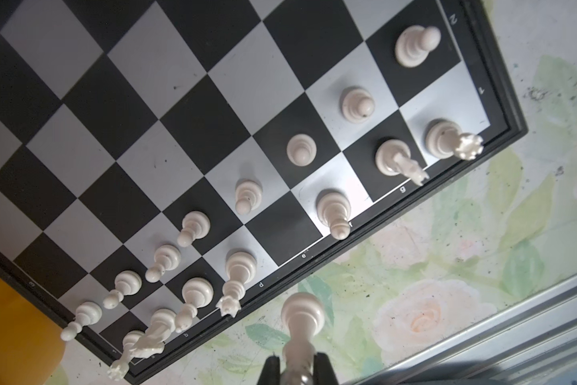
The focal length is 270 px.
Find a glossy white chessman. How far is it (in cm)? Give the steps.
Location: (417, 42)
Opposite edges: (398, 62), (431, 26)
Size in pixels = √((431 - 398)² + (62 - 26)²) = 49 px
Physical size ≈ 2.1 cm
Distance = focal length · physical size / size in pixels = 270 · 2.1 / 49 = 11.6 cm
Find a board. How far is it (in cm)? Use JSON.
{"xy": [106, 109], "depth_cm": 14.5}
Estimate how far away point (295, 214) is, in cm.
16.4
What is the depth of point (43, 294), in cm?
18.9
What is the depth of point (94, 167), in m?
0.156
